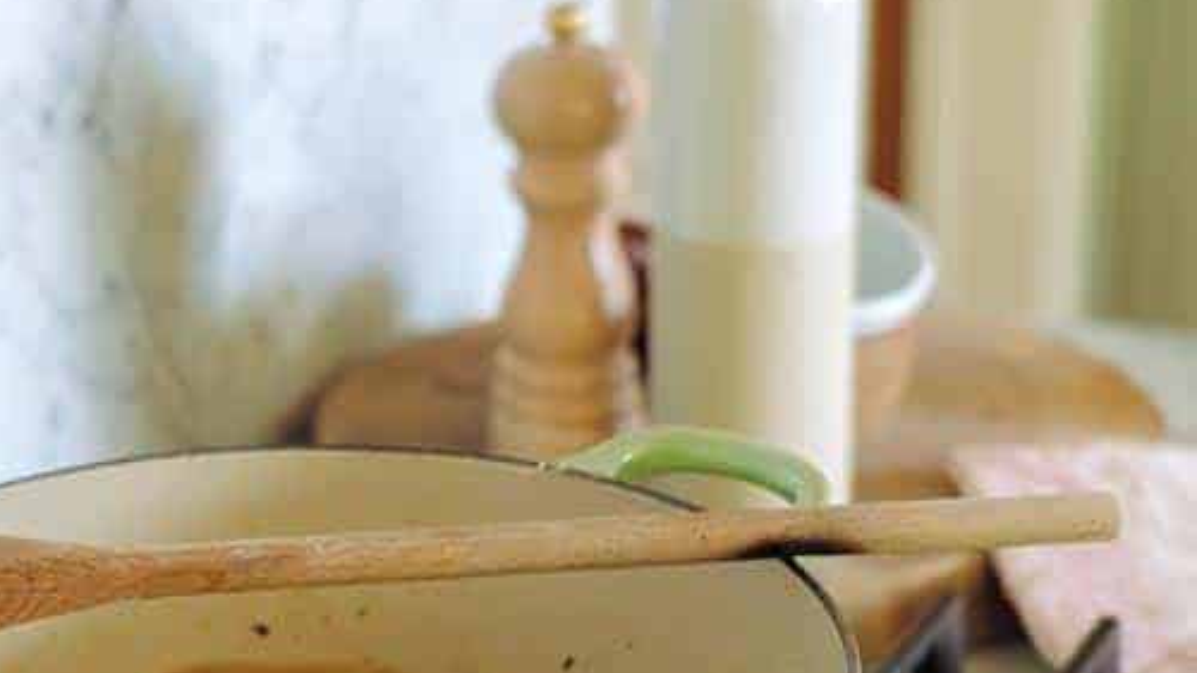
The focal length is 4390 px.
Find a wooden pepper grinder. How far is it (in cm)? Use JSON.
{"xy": [563, 250], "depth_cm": 150.7}
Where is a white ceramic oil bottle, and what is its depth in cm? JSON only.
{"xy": [757, 154], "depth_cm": 142.6}
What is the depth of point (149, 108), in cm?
146.2
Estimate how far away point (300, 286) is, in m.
1.58
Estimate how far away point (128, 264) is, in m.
1.47
